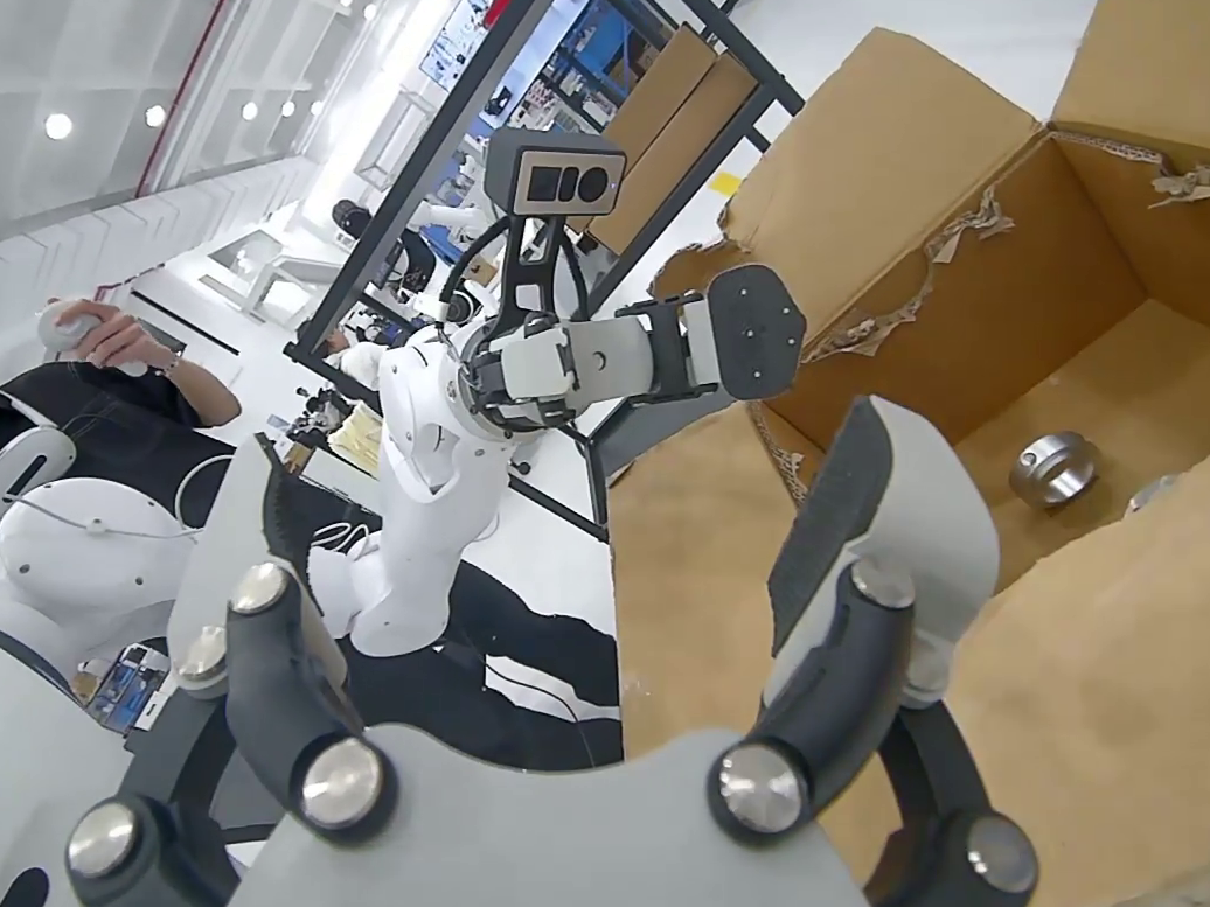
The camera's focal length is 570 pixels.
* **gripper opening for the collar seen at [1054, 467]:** 5 cm.
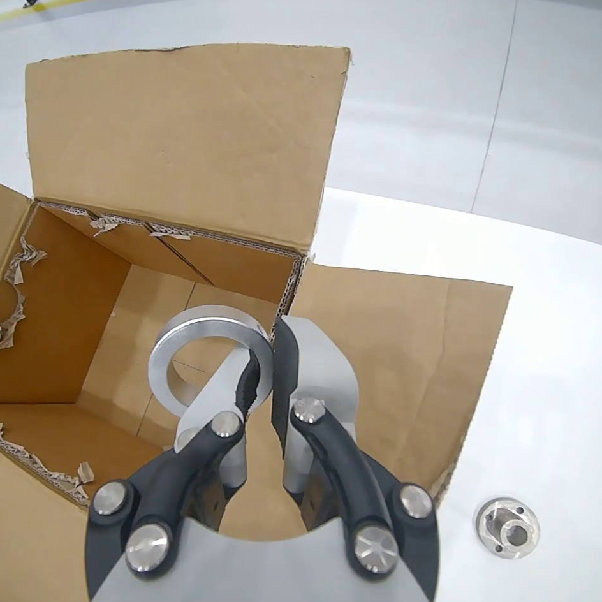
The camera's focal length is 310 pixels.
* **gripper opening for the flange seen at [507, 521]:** 6 cm.
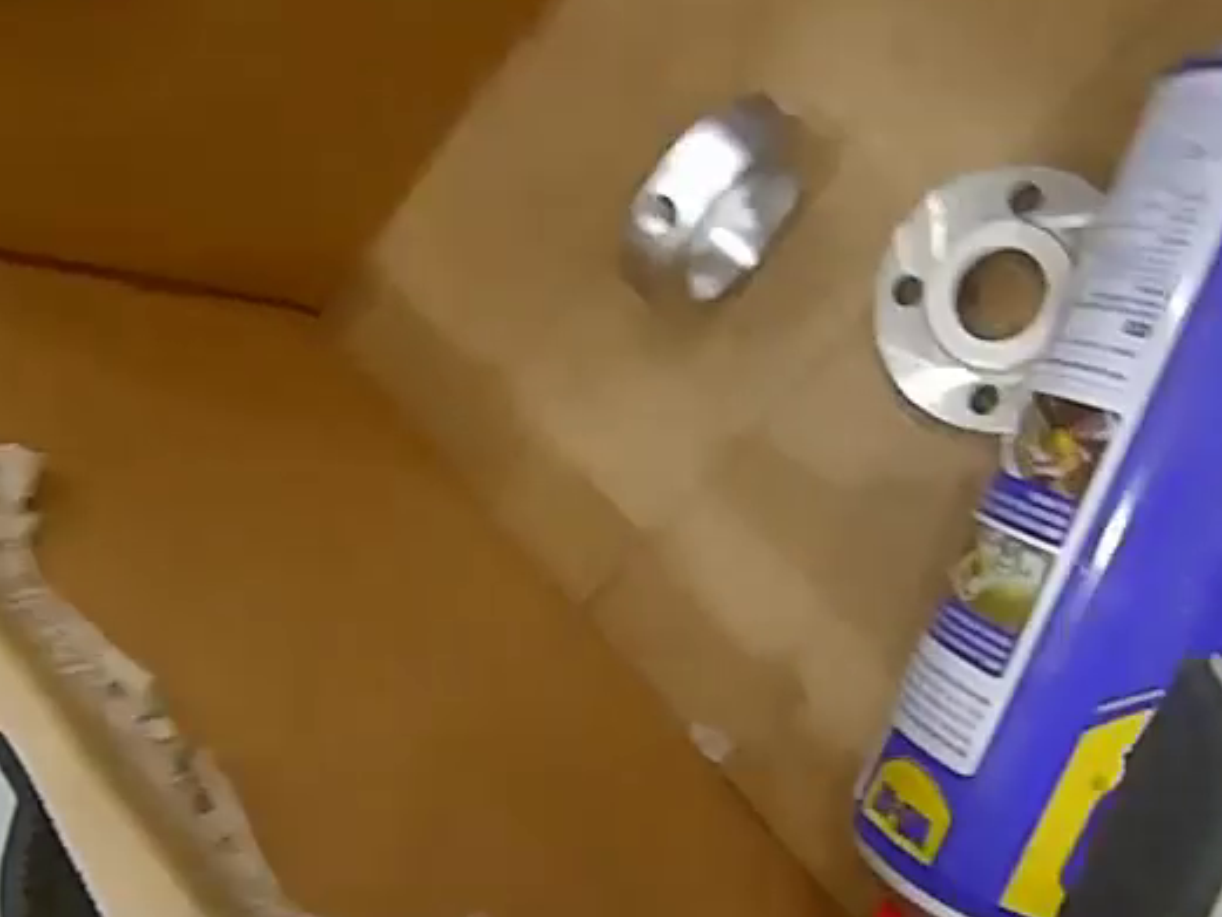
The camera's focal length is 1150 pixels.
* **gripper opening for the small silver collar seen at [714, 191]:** 3 cm.
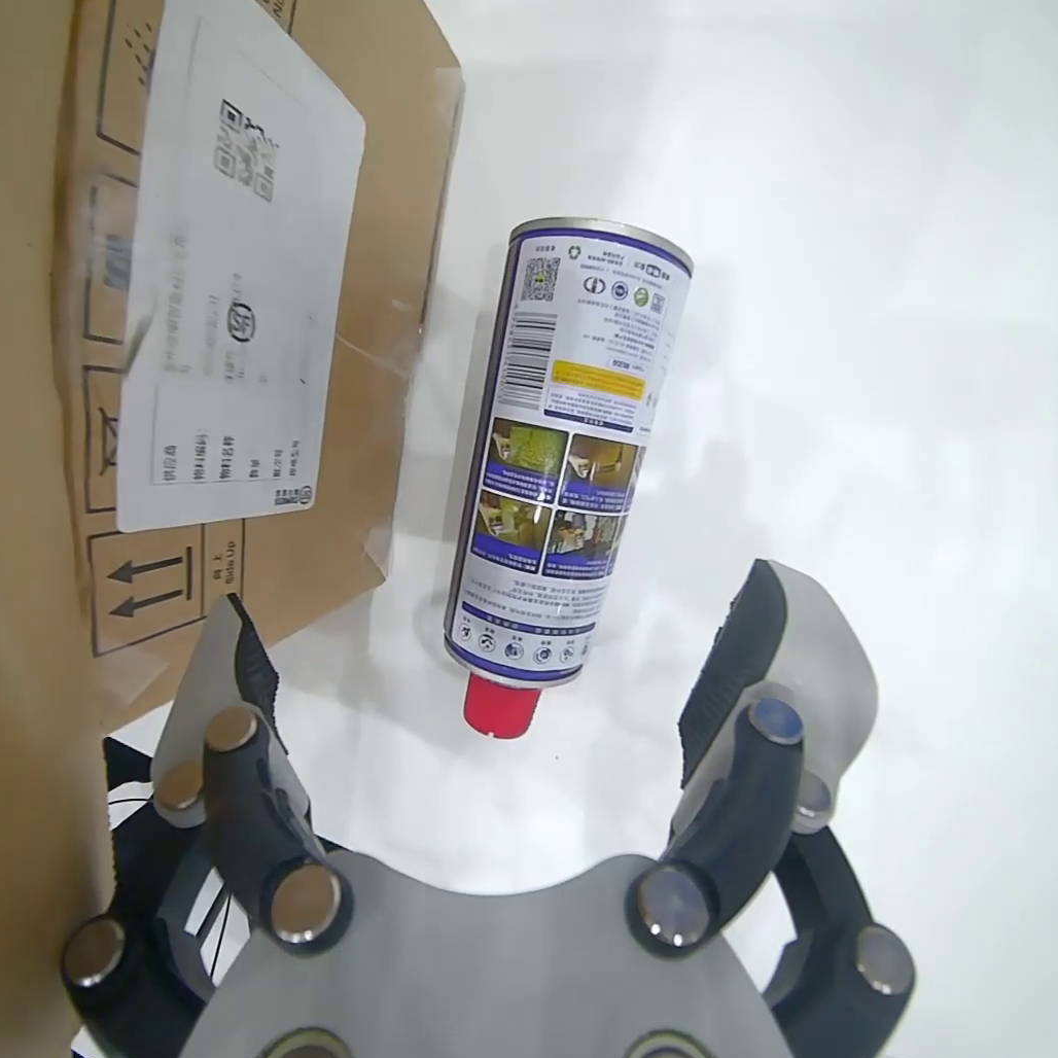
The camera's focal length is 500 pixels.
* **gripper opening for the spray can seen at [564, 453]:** 6 cm.
